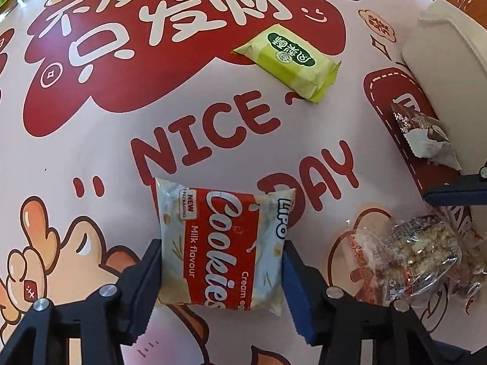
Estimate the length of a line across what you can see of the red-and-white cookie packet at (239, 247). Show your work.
Actual size ≈ 5.8 cm
Edges: (162, 242), (282, 251)
Apparent size = √((282 − 162)² + (251 − 242)²) = 120 px
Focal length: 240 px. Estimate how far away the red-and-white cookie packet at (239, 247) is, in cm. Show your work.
Depth = focal length × actual size / apparent size = 240 × 5.8 / 120 = 11.6 cm
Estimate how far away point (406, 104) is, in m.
0.16
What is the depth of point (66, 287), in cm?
11.8
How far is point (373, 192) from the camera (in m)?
0.14
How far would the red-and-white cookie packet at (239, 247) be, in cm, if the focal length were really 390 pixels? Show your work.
Depth = focal length × actual size / apparent size = 390 × 5.8 / 120 = 18.9 cm
